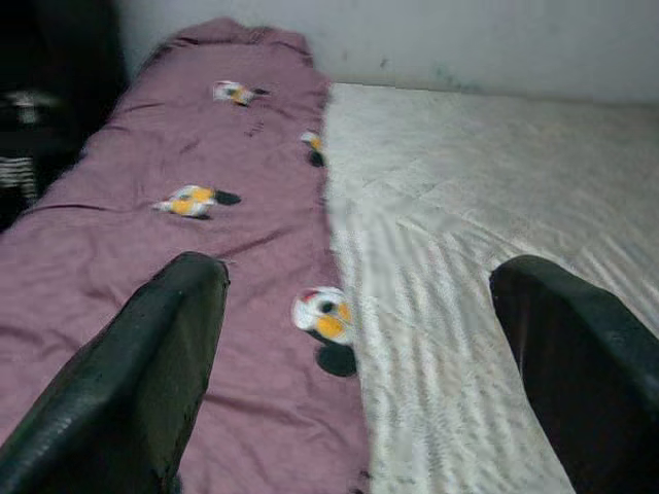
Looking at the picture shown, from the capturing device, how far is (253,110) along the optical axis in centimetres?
99.1

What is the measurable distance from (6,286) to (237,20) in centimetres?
98.9

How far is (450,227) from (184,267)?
2.253 ft

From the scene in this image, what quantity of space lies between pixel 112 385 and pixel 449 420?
1.500 ft

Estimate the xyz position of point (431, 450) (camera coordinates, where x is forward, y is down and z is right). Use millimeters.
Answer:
(423, 209, 100)

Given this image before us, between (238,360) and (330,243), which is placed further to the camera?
(330,243)

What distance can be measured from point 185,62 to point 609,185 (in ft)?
3.451

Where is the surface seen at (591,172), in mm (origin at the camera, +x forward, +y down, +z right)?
(956, -161, 589)

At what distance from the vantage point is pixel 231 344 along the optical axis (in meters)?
0.475

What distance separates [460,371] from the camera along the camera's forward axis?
0.500m

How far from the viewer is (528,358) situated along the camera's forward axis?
8.8 centimetres

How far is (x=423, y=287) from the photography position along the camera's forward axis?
0.609 m

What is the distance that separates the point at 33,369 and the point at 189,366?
0.462 meters

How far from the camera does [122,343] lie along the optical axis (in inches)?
2.44

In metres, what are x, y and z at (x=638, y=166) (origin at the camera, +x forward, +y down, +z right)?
(1.006, -0.184, 0.732)

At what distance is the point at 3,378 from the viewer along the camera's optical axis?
1.377 feet

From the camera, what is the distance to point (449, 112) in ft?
3.859

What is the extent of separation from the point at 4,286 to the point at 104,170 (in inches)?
11.69

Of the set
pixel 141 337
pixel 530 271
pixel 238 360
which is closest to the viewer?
pixel 141 337

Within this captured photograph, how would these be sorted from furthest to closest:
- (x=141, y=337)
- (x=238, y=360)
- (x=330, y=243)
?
(x=330, y=243)
(x=238, y=360)
(x=141, y=337)

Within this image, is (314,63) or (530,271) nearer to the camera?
(530,271)

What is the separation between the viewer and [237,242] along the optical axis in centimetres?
61.1

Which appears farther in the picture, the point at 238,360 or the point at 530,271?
the point at 238,360
